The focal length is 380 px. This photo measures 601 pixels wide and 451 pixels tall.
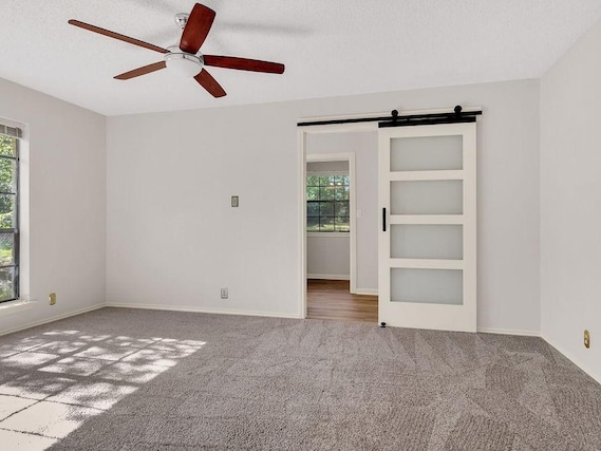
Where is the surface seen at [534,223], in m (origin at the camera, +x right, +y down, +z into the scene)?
(2.23, -0.02, 3.67)

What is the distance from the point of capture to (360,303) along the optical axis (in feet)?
16.9

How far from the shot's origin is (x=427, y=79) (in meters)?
3.70

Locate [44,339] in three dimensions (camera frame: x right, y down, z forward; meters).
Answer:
(-2.39, 1.07, 3.43)

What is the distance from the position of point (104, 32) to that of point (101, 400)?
2.16 meters

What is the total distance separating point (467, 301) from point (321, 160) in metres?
3.20

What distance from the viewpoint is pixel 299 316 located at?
426cm

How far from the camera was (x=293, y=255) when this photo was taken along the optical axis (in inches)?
169

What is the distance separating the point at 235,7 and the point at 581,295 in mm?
3203

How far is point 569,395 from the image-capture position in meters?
2.42

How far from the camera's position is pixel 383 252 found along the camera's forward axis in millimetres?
4000

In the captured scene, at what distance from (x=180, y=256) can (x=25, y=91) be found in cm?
235

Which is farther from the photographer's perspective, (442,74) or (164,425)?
(442,74)

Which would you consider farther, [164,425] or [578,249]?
[578,249]

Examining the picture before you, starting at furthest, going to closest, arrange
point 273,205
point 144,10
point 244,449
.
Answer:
point 273,205, point 144,10, point 244,449

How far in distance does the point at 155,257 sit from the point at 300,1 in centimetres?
346

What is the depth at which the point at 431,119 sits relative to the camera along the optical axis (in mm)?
3859

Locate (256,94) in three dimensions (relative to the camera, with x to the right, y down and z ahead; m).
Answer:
(-0.48, -1.42, 4.06)

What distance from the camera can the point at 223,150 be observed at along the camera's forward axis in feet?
14.7

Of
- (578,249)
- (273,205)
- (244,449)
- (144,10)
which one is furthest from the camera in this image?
(273,205)

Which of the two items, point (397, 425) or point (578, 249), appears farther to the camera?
point (578, 249)

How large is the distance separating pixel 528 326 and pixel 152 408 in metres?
3.42

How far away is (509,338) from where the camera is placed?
3.59m
